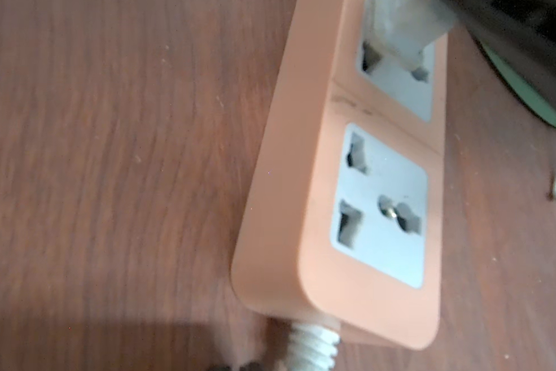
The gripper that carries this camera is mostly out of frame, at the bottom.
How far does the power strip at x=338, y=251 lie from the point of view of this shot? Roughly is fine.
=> 3 in
